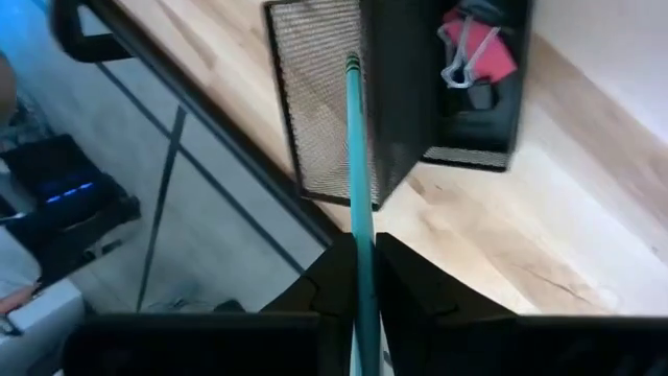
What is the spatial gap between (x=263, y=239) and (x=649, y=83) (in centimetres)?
193.3

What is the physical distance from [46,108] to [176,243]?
1.653 metres

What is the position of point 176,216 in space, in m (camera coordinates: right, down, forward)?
(-1.155, 0.183, 2.437)

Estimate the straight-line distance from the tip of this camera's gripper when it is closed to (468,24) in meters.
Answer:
0.152

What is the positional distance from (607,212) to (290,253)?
5.821 ft

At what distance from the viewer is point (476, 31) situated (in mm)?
189

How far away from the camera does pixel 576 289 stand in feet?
0.785

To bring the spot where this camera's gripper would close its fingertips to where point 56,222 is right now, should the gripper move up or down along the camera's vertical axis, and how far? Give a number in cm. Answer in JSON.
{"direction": "down", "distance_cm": 20.6}

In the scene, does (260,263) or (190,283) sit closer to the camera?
(260,263)

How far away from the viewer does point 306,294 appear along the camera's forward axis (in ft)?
0.218

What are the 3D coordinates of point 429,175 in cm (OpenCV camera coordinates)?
(7.2, -1.2, 26.2)

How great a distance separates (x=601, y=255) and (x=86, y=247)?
3.100 m

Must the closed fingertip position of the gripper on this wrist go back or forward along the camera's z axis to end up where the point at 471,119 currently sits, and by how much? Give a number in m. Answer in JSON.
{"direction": "forward", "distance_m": 0.110}

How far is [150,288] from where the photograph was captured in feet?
11.143

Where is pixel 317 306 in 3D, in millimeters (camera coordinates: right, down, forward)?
(-3, 21, 62)

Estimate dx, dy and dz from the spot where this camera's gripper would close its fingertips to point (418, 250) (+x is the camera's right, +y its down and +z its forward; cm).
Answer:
(6.2, 3.3, 19.1)

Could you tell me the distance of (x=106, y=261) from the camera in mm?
3730

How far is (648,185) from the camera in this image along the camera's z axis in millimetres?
190

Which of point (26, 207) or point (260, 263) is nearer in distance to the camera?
point (260, 263)

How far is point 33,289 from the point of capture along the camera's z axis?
6.978ft

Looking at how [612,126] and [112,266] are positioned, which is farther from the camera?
[112,266]

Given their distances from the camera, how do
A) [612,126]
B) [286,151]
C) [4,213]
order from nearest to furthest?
[612,126]
[286,151]
[4,213]

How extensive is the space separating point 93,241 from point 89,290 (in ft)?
9.266

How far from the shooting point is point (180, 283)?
296.3cm

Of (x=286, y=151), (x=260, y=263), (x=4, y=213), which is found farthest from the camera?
(x=4, y=213)

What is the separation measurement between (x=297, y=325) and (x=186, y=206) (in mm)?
2484

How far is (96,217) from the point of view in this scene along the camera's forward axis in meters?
2.533
